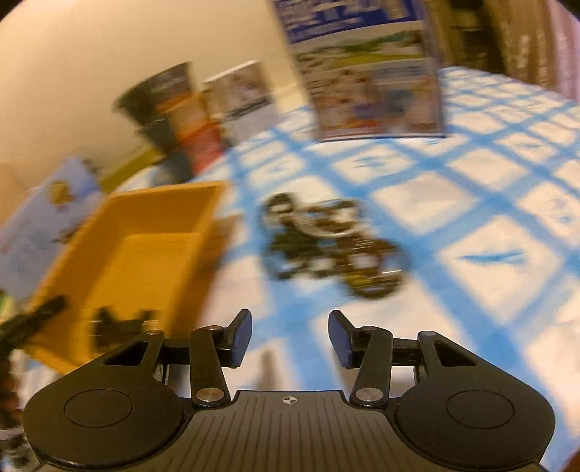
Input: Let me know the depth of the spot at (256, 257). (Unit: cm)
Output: 29.2 cm
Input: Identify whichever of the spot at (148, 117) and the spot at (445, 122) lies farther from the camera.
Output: the spot at (148, 117)
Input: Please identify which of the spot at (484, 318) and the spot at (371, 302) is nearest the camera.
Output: the spot at (484, 318)
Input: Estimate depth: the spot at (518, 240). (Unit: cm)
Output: 18.0 cm
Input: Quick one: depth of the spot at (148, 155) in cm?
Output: 81.3 cm
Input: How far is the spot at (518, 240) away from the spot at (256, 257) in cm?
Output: 26.8 cm
